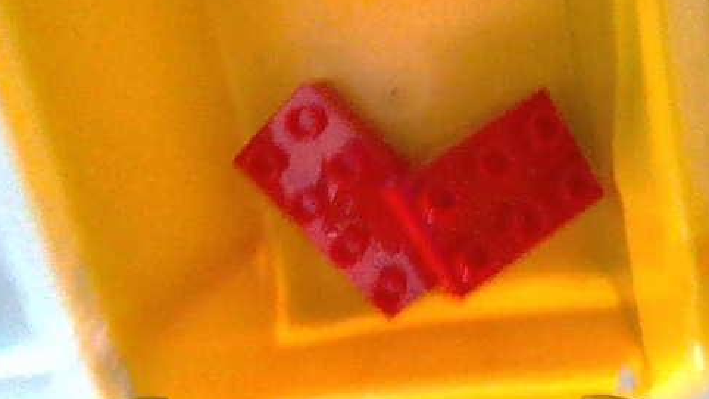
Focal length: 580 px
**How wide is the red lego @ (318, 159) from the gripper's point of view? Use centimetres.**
3.3

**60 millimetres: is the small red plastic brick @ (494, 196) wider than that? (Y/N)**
N.

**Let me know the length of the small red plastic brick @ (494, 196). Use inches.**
1.8

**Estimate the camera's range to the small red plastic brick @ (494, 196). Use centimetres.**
13.3

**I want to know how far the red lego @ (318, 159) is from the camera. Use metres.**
0.153

